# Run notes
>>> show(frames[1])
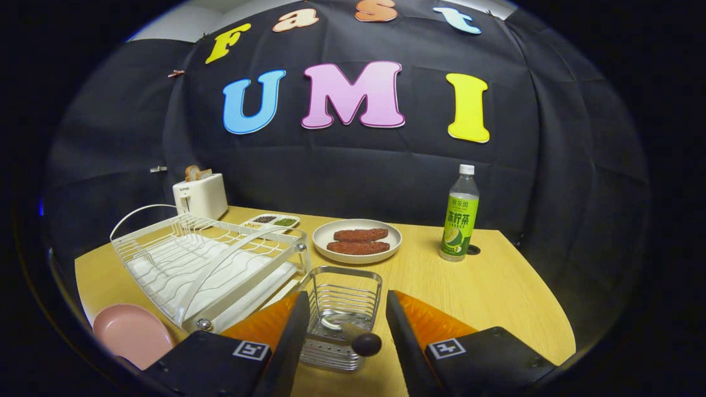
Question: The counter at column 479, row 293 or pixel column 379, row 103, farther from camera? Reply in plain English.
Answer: In terms of distance to the camera, between the counter at column 479, row 293 and pixel column 379, row 103 the larger belongs to pixel column 379, row 103.

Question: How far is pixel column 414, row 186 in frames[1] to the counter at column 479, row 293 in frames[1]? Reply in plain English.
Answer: Straight-line distance, pixel column 414, row 186 in frames[1] to the counter at column 479, row 293 in frames[1]: 462 mm.

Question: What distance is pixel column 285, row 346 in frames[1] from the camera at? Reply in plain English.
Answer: Pixel column 285, row 346 in frames[1] lies at roughly 68 mm from the camera.

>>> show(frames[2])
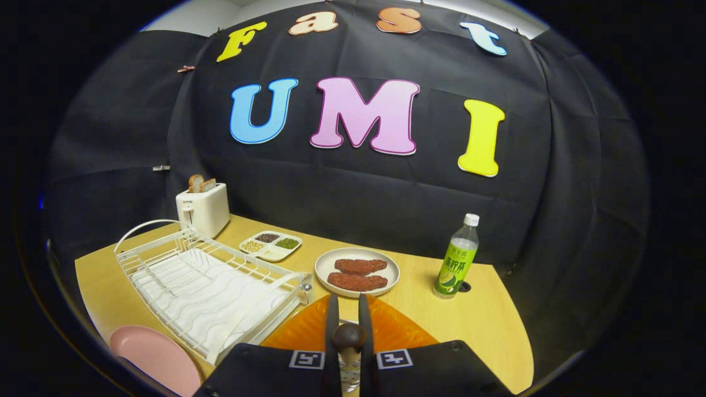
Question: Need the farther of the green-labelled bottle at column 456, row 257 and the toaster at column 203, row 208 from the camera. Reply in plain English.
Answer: Looking at the green-labelled bottle at column 456, row 257 and the toaster at column 203, row 208, the one further back is the toaster.

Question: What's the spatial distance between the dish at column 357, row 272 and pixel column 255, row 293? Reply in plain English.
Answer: Measured point to point, the dish at column 357, row 272 and pixel column 255, row 293 are 238 mm apart.

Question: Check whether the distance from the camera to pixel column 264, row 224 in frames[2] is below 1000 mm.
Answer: yes

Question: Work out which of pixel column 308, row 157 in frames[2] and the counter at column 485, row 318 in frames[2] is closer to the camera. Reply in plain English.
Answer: From the camera's viewpoint, the closer of pixel column 308, row 157 in frames[2] and the counter at column 485, row 318 in frames[2] is the counter at column 485, row 318 in frames[2].

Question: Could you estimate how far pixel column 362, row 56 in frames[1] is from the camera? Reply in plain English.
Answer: Looking through the camera, pixel column 362, row 56 in frames[1] is about 587 mm away.

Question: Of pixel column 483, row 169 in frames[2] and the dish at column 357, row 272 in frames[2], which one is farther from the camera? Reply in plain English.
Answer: Comparing the dish at column 357, row 272 in frames[2] with pixel column 483, row 169 in frames[2], the object at greater depth is pixel column 483, row 169 in frames[2].

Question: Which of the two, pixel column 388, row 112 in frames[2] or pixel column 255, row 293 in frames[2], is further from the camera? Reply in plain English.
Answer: Between pixel column 388, row 112 in frames[2] and pixel column 255, row 293 in frames[2], the more distant from the lens is pixel column 388, row 112 in frames[2].

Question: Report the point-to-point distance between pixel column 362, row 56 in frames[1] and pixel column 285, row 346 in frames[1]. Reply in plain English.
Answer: Going straight from pixel column 362, row 56 in frames[1] to pixel column 285, row 346 in frames[1] covers 848 mm.

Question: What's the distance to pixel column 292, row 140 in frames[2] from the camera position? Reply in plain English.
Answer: From where the picture was taken, pixel column 292, row 140 in frames[2] is about 691 mm away.

